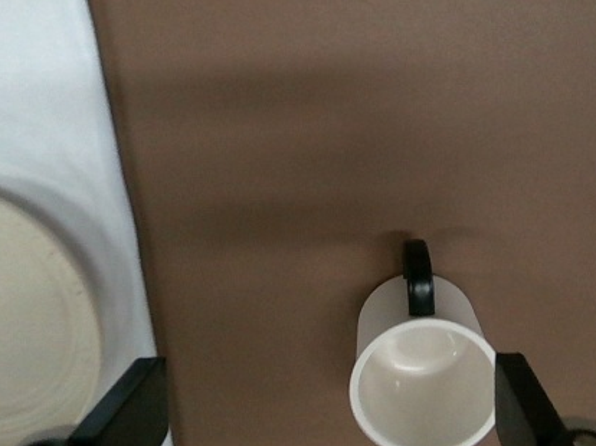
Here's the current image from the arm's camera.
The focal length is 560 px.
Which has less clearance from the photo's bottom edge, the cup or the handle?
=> the cup
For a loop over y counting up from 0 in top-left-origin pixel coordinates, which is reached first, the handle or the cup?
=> the handle
